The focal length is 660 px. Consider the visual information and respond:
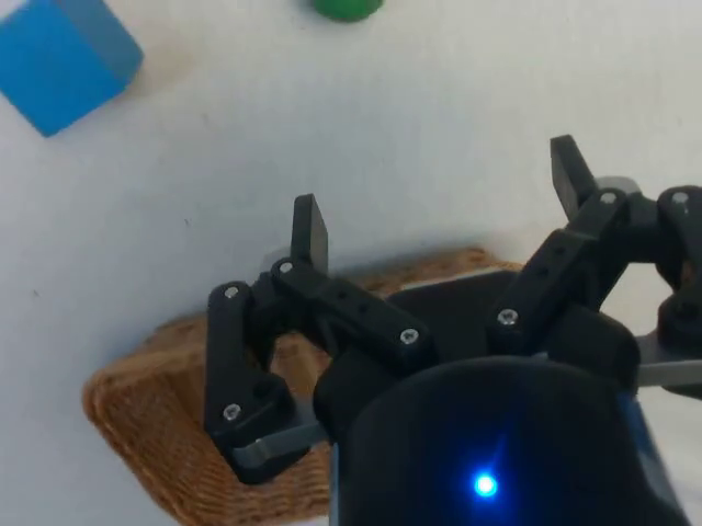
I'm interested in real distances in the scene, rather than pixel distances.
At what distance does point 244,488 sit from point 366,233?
23.0 cm

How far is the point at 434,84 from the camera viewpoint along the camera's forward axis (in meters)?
0.368

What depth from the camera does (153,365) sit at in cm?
38.7

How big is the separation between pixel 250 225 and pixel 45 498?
0.321 m

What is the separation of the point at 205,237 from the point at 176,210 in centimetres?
2.5

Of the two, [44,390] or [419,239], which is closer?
[419,239]

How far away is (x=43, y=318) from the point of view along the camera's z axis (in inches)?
17.49

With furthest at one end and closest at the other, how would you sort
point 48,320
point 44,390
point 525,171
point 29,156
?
point 44,390 → point 48,320 → point 525,171 → point 29,156

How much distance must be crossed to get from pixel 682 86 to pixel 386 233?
0.620ft

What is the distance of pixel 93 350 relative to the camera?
1.521ft

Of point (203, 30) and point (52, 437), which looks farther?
point (52, 437)

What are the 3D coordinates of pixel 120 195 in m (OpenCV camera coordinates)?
(-0.138, -0.046, 0.394)

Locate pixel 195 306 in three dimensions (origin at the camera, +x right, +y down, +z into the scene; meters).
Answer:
(-0.106, 0.021, 0.447)

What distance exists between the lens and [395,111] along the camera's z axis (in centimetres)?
37.5

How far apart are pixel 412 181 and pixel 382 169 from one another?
0.021 m

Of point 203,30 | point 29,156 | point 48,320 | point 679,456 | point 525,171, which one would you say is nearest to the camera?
point 203,30

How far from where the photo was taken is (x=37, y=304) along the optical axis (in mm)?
436

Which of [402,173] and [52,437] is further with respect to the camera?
[52,437]

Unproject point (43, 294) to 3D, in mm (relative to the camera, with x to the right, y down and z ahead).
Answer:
(-200, 13, 432)

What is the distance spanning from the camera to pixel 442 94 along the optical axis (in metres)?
0.372

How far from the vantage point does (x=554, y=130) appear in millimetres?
391

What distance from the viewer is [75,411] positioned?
0.498m

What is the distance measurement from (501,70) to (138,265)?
0.248m
